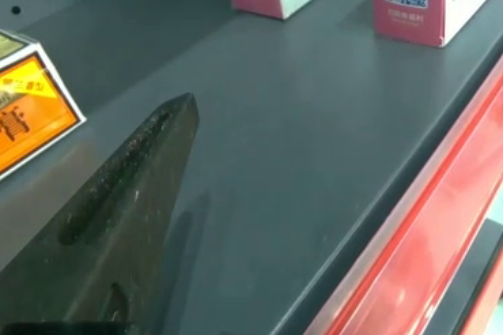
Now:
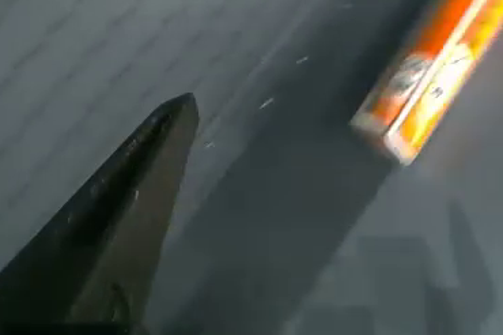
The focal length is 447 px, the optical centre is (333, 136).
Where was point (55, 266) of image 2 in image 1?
on the gripper
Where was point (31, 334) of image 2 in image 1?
on the gripper
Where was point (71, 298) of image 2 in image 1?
on the gripper
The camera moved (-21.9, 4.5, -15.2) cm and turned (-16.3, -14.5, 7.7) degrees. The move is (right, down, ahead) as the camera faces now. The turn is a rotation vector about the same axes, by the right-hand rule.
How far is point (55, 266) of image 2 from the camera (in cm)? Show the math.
Match in image 1: it moves with the camera, so can't triangulate
Estimated depth ≈ 7.2 cm
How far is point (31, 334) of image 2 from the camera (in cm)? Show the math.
Match in image 1: it moves with the camera, so can't triangulate
Estimated depth ≈ 6.3 cm
